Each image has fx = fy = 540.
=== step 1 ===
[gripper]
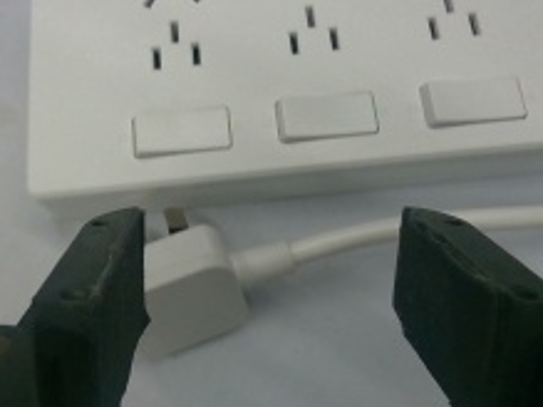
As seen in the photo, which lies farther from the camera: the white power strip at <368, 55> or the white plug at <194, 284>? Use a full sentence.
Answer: Of the white power strip at <368, 55> and the white plug at <194, 284>, the one sitting further away is the white power strip.
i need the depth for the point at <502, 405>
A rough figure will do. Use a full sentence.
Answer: The estimated depth of the point at <502, 405> from the camera is 8 cm.
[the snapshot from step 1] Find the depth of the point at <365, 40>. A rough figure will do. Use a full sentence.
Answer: The distance from the camera to the point at <365, 40> is 17 cm.
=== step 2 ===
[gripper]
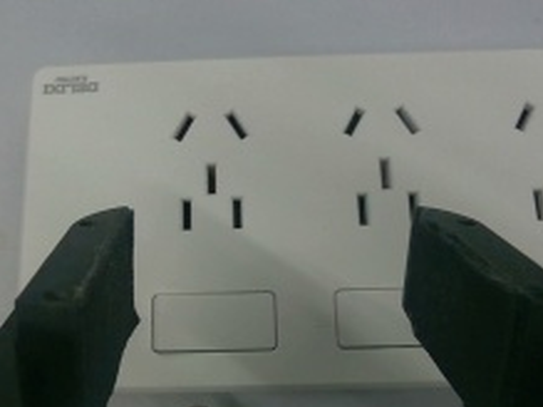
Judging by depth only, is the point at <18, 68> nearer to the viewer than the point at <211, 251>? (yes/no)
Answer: no
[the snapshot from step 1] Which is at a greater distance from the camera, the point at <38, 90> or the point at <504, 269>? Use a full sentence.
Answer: Comparing the point at <38, 90> with the point at <504, 269>, the object at greater depth is the point at <38, 90>.
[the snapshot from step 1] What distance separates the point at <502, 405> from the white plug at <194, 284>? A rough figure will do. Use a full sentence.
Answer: The point at <502, 405> and the white plug at <194, 284> are 8 cm apart.
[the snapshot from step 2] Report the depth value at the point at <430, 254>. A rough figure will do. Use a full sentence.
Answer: Seen from the camera, the point at <430, 254> lies at a depth of 9 cm.
